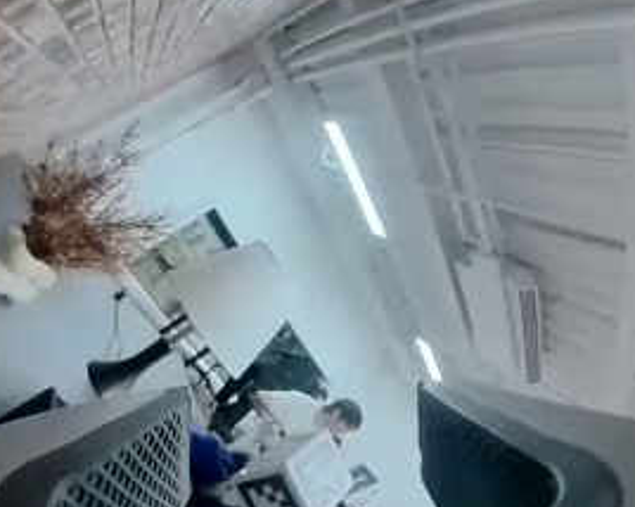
Q1. How far is point (406, 53) away from point (107, 297) (feet)? Just the number.
A1. 6.3

Q2. How far back from the lens is point (406, 53) (feet)? Just the number.
A2. 6.0

Q3. Judging from the image, how far is point (406, 207) from point (382, 226) (feet)? Just the number.
A3. 1.1

Q4. What's the depth of point (340, 214) in this frame (feet)? Just the number.
A4. 12.4

Q5. What distance separates point (406, 207) from the camera (feet)? Just the number.
A5. 11.1

Q6. distance from camera to point (382, 226) (feet)? Just the number.
A6. 10.6

Q7. What's the depth of point (107, 297) in this frame (feet)? Just the number.
A7. 2.7

